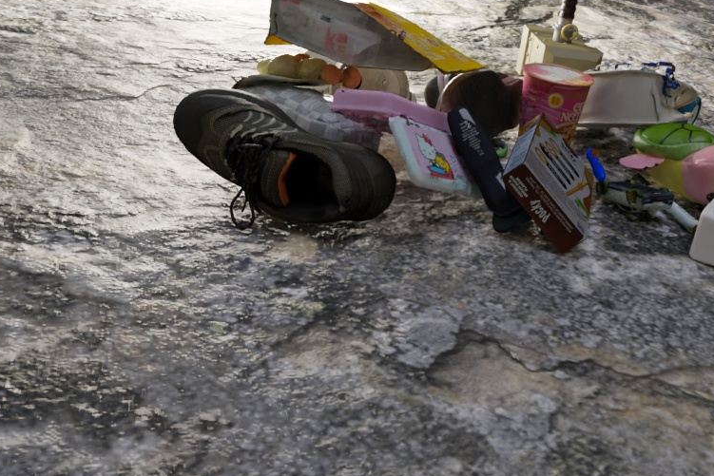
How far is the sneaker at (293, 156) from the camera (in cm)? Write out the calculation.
Opposite edges: (174, 111), (386, 209)
Physical size parallel to the image plane ≈ 22.2 cm
Size in pixels = √((386 − 174)² + (209 − 111)²) = 234 px
Focal length ≈ 870 px
Distance from the camera = focal length × physical size ÷ size in pixels = 870 × 22.2 ÷ 234 = 82.5 cm
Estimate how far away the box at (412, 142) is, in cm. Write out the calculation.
Opposite edges: (363, 90), (479, 196)
Physical size parallel to the image plane ≈ 16.7 cm
Size in pixels = √((479 − 363)² + (196 − 90)²) = 157 px
Distance from the camera = focal length × physical size ÷ size in pixels = 870 × 16.7 ÷ 157 = 92.5 cm
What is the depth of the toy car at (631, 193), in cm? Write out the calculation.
Opposite edges: (597, 185), (671, 205)
Physical size parallel to the image plane ≈ 9.0 cm
Size in pixels = √((671 − 597)² + (205 − 185)²) = 77 px
Distance from the camera = focal length × physical size ÷ size in pixels = 870 × 9.0 ÷ 77 = 101.7 cm
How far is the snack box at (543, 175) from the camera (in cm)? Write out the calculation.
Opposite edges: (517, 139), (587, 228)
Physical size parallel to the image plane ≈ 12.4 cm
Size in pixels = √((587 − 517)² + (228 − 139)²) = 113 px
Distance from the camera = focal length × physical size ÷ size in pixels = 870 × 12.4 ÷ 113 = 95.5 cm
